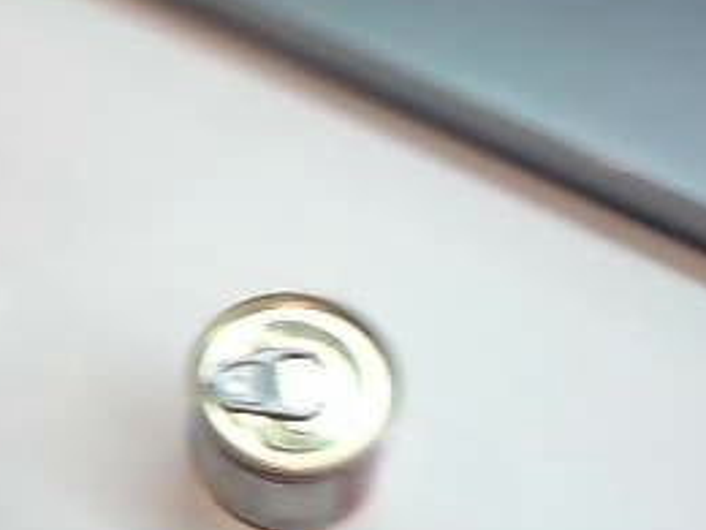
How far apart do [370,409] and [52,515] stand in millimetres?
92

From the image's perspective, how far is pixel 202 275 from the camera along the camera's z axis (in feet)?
1.271

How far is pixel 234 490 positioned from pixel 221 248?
96 millimetres

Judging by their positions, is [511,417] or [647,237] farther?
[647,237]

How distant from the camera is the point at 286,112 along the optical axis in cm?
43.6

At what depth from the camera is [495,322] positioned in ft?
1.271

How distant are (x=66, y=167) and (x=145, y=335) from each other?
7.6 cm

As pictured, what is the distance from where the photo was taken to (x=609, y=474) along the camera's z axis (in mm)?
358

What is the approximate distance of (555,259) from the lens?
405 mm

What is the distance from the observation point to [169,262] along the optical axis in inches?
15.37

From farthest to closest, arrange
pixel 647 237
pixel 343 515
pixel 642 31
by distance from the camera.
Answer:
pixel 642 31 > pixel 647 237 > pixel 343 515

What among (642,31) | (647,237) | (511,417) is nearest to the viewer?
(511,417)

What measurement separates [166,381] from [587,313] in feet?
0.429

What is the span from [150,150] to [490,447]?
153mm

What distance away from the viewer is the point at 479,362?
37.7cm

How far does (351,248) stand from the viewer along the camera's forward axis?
40.0 centimetres

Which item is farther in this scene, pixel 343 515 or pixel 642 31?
pixel 642 31

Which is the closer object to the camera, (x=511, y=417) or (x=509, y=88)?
(x=511, y=417)

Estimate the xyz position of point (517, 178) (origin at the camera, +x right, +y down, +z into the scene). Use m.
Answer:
(0.055, -0.029, 0.425)

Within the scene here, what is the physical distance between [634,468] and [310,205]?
12.9 cm

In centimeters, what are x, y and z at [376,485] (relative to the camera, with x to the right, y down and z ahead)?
(0.6, 6.1, 34.8)

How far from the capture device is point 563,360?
0.381m

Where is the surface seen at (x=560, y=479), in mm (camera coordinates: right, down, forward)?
(57, 59, 356)
